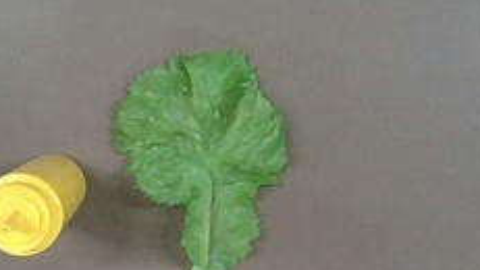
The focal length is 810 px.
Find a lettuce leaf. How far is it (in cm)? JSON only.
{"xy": [198, 131], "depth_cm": 56.5}
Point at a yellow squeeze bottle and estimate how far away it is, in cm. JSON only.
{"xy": [28, 204], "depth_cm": 43.8}
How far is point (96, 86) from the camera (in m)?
0.574
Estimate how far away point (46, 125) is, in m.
0.581
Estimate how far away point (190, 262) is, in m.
0.598
